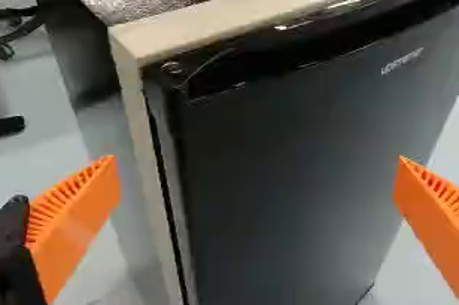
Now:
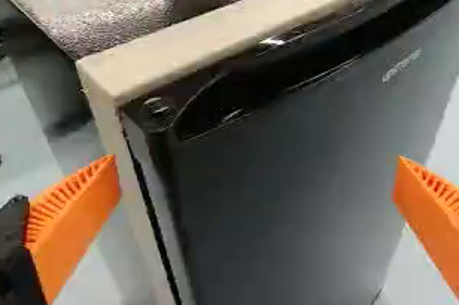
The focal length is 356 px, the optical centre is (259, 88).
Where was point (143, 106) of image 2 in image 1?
[162, 67]
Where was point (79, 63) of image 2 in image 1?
[110, 30]
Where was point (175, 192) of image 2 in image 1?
[183, 146]
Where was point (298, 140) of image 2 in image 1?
[297, 117]
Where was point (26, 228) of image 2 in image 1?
on the gripper
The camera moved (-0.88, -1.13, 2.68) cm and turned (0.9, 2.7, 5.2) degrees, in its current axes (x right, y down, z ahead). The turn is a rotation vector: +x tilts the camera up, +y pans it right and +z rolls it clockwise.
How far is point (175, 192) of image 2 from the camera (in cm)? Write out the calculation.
Match in image 1: (183, 146)
Lens distortion: small
Corrected for the turn = (183, 146) rotated by (-0.9, -2.7, -5.2) degrees = (171, 160)
Parallax in y = 160 − 192 = -32 px
Pixels from centre = 160 − 88 = 72 px
Depth = (focal length × move down − pixels from centre × move ahead) / parallax = (356 × (-1.13) − 72 × 2.68) / (-32) = (-402.28 − 192.96) / (-32) = -595.24 / (-32) = 18.6 cm
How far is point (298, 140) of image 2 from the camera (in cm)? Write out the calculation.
Match in image 1: (297, 117)
Lens distortion: small
Corrected for the turn = (297, 117) rotated by (-0.9, -2.7, -5.2) degrees = (283, 120)
Parallax in y = 120 − 140 = -20 px
Pixels from centre = 120 − 88 = 32 px
Depth = (focal length × move down − pixels from centre × move ahead) / parallax = (356 × (-1.13) − 32 × 2.68) / (-20) = (-402.28 − 85.76) / (-20) = -488.04 / (-20) = 24.4 cm
